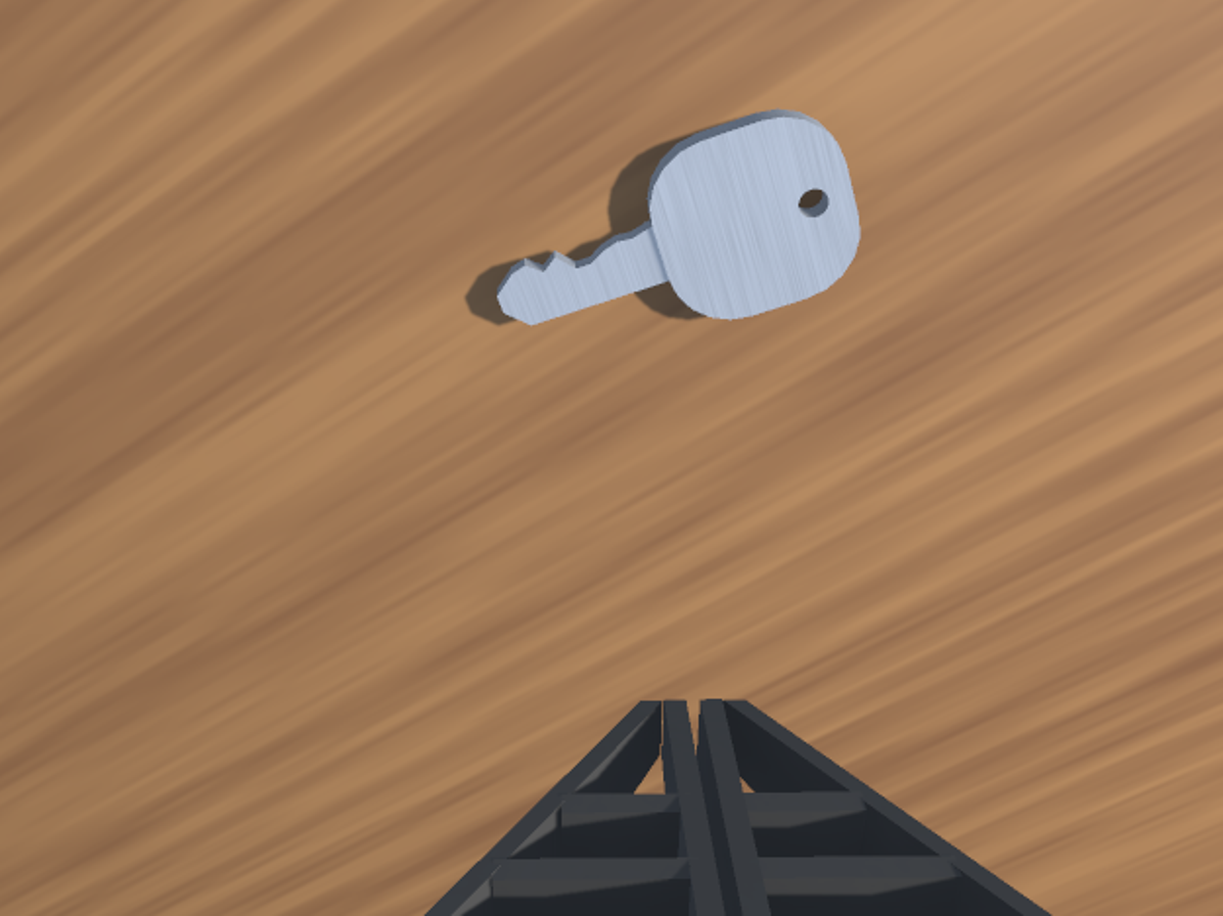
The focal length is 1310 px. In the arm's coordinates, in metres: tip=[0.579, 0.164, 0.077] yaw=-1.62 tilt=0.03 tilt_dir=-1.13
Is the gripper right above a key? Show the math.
Key: at (717, 228)
Spot straight below the gripper: (601, 227)
Offset right in the image ≈ 0.015 m
Offset up in the image ≈ 0.001 m
Image right, in the arm's axes = (cos(yaw), sin(yaw)) = (cos(-1.62), sin(-1.62)) = (-0.049, -0.999)
Image up, in the arm's axes = (-sin(yaw), cos(yaw)) = (0.999, -0.049)
Move = offset right × image right + offset up × image up = 0.015 × (-0.049, -0.999) + 0.001 × (0.999, -0.049) = (0.000, -0.015) m
New position = tip + move = (0.579, 0.164) + (0.000, -0.015) = (0.579, 0.149) m
Length of the move = √(0.000² + (-0.015)²) = 0.015 m
Lined up (within 0.02 m)? 0.015 < 0.02, so yes
